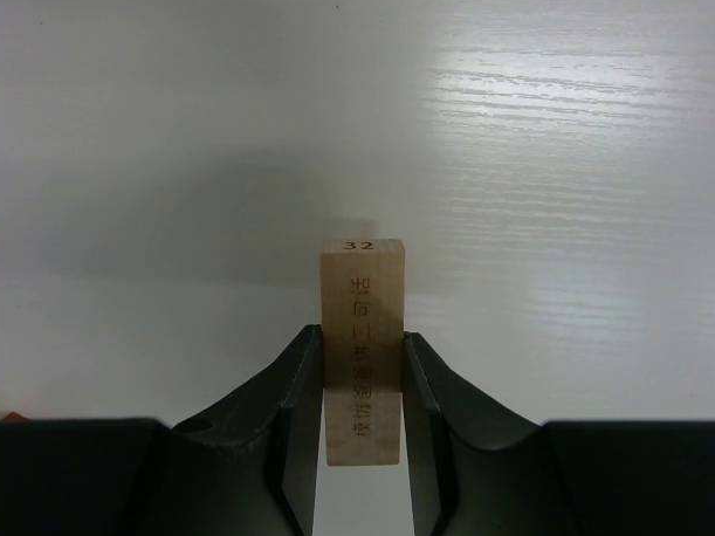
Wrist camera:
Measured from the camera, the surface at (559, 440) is 3.2 centimetres away.
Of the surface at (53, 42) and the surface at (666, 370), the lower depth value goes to the surface at (53, 42).
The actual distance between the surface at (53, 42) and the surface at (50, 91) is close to 1.5 centimetres.
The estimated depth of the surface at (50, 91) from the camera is 14.8 centimetres.
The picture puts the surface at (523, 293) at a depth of 16.4 centimetres.
